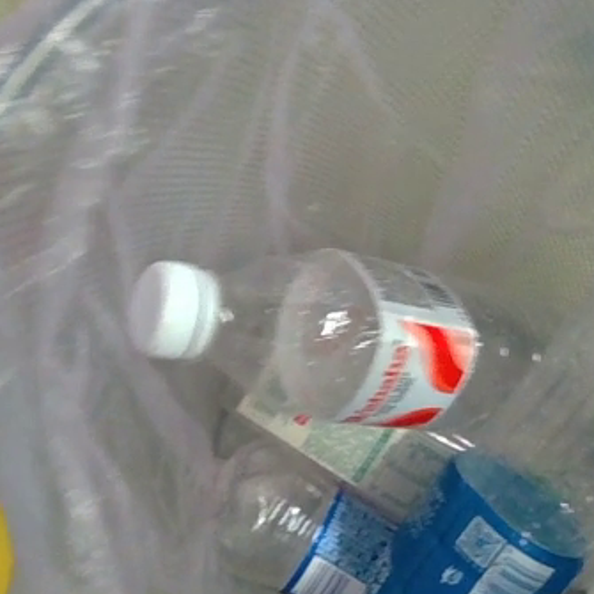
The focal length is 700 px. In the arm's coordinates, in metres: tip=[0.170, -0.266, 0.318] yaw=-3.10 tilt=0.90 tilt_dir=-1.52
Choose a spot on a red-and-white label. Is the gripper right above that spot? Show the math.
Red-and-white label: at (428, 337)
Where the gripper would land: (339, 544)
Gap right in the image ≈ 0.032 m
Gap up in the image ≈ 0.068 m
Image right, in the arm's axes = (cos(yaw), sin(yaw)) = (cos(-3.10), sin(-3.10)) = (-0.999, -0.042)
Image up, in the arm's axes = (-sin(yaw), cos(yaw)) = (0.042, -0.999)
Move = gap right * image right + gap up * image up = 0.032 * (-0.999, -0.042) + 0.068 * (0.042, -0.999) = (-0.029, -0.069) m
Target = tip + move = (0.170, -0.266) + (-0.029, -0.069) = (0.141, -0.335) m
Distance to move = sqrt((-0.029)^2 + (-0.069)^2) = 0.075 m
Lined up (within 0.02 m)? 0.075 >= 0.02, so no
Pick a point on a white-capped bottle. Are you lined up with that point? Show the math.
White-capped bottle: at (367, 339)
Where the gripper would land: (339, 544)
Gap right in the image ≈ 0.010 m
Gap up in the image ≈ 0.064 m
Image right, in the arm's axes = (cos(yaw), sin(yaw)) = (cos(-3.10), sin(-3.10)) = (-0.999, -0.042)
Image up, in the arm's axes = (-sin(yaw), cos(yaw)) = (0.042, -0.999)
Move = gap right * image right + gap up * image up = 0.010 * (-0.999, -0.042) + 0.064 * (0.042, -0.999) = (-0.007, -0.064) m
Target = tip + move = (0.170, -0.266) + (-0.007, -0.064) = (0.163, -0.330) m
Distance to move = sqrt((-0.007)^2 + (-0.064)^2) = 0.064 m
Lined up (within 0.02 m)? 0.064 >= 0.02, so no
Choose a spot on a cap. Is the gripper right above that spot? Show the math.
Cap: at (174, 302)
Where the gripper would land: (339, 544)
Gap right in the image ≈ -0.052 m
Gap up in the image ≈ 0.068 m
Image right, in the arm's axes = (cos(yaw), sin(yaw)) = (cos(-3.10), sin(-3.10)) = (-0.999, -0.042)
Image up, in the arm's axes = (-sin(yaw), cos(yaw)) = (0.042, -0.999)
Move = gap right * image right + gap up * image up = -0.052 * (-0.999, -0.042) + 0.068 * (0.042, -0.999) = (0.055, -0.066) m
Target = tip + move = (0.170, -0.266) + (0.055, -0.066) = (0.225, -0.332) m
Distance to move = sqrt(0.055^2 + (-0.066)^2) = 0.086 m
Lined up (within 0.02 m)? 0.086 >= 0.02, so no
